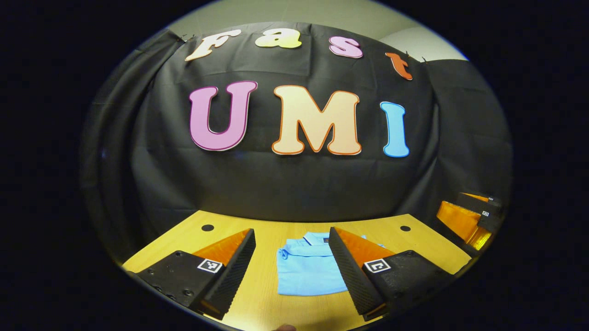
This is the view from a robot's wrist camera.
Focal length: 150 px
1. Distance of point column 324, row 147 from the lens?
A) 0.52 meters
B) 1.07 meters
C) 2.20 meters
A
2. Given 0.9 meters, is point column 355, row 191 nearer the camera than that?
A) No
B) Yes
B
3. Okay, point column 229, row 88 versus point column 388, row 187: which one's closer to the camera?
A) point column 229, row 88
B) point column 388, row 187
A
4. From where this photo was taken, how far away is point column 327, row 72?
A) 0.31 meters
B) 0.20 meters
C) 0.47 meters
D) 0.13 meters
C
